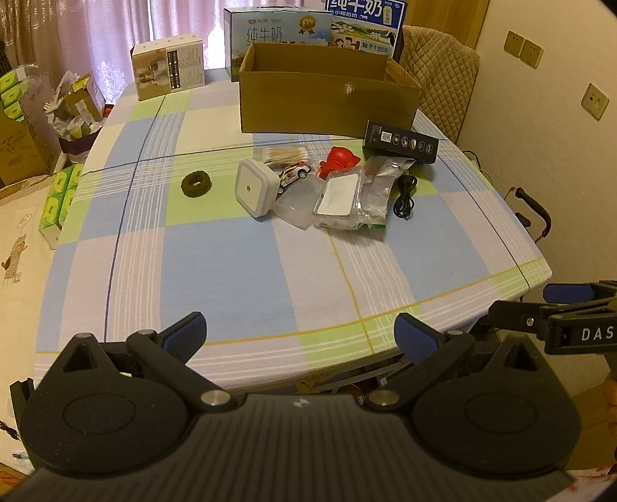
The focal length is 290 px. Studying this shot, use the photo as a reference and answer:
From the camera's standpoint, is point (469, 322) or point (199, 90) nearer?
point (469, 322)

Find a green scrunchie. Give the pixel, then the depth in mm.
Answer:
[194, 185], 409 mm

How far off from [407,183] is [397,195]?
0.080ft

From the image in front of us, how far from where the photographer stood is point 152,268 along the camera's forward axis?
31.5 cm

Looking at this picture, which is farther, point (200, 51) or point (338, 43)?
point (338, 43)

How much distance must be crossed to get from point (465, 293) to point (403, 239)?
0.114 meters

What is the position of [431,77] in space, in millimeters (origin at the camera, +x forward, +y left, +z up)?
(824, -467, 602)

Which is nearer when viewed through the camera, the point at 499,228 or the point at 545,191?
the point at 499,228

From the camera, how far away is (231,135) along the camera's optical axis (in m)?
0.499

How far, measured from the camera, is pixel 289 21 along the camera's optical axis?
559 mm

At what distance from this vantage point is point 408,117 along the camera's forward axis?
0.490 meters

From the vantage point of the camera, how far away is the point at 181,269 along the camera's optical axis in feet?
1.049

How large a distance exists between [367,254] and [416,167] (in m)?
0.241

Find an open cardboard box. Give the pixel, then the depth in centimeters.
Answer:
[327,100], 45.9 centimeters

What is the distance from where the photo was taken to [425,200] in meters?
0.432

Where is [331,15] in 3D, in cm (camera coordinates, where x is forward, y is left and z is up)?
(57.5, -8.0, 60.4)

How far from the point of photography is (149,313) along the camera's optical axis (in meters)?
0.280

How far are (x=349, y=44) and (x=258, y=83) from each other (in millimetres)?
449

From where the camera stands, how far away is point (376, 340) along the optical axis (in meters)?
0.287
